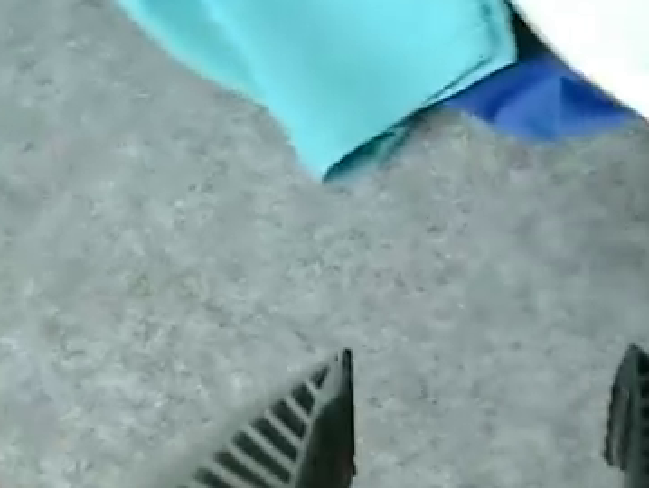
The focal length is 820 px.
How far apart, point to point, are the blue shirt near x=545, y=102 and the surface at x=387, y=208?
[A] 179 millimeters
[B] 95 millimeters
[C] 51 millimeters
[D] 335 millimeters
[C] 51 millimeters
How far apart, point to point, are the surface at x=116, y=158 and the surface at x=380, y=80?
[A] 82 millimeters
[B] 166 millimeters
[A] 82 millimeters
How far apart, point to point, are the surface at x=635, y=313 and the surface at x=369, y=463?
[A] 184 millimeters
[B] 87 millimeters
[B] 87 millimeters
How far apart, point to point, are the surface at x=508, y=402 and the surface at x=109, y=163?
[A] 186 millimeters
[B] 91 millimeters
[C] 64 millimeters
[D] 130 millimeters
[D] 130 millimeters
